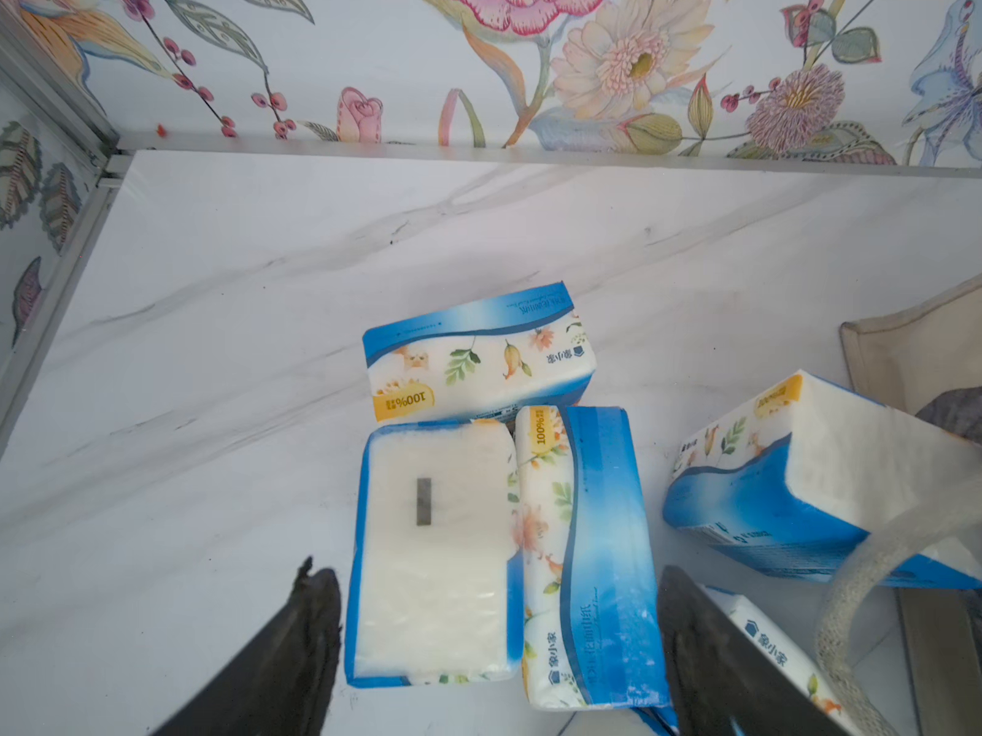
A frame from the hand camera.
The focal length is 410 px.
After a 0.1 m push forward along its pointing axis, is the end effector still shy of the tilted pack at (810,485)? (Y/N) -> N
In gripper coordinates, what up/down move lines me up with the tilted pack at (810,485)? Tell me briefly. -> It's 0.042 m down in the gripper's frame.
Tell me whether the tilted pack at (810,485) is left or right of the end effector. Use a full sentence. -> The lateral correction needed for the tilted pack at (810,485) is to the right.
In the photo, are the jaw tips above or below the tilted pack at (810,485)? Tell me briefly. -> In the photo, the jaw tips are below the tilted pack at (810,485).
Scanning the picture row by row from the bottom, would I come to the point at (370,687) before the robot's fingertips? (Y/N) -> Y.
